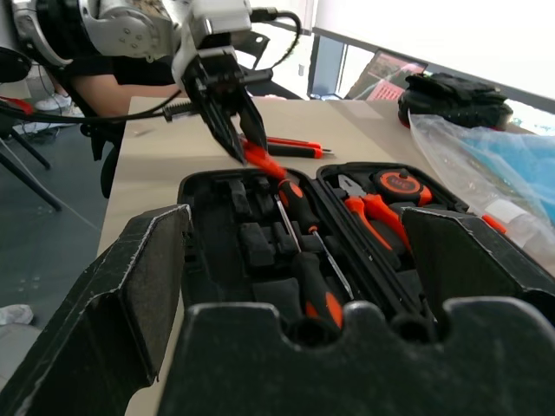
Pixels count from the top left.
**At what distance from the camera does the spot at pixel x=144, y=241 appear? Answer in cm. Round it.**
7 centimetres.

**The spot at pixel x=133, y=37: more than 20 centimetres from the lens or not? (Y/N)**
Y.

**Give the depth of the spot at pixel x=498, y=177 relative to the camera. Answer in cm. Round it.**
43 centimetres.

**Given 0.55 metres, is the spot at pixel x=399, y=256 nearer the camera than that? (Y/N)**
Y.

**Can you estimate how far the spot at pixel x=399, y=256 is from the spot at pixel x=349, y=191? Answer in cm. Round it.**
9 centimetres.

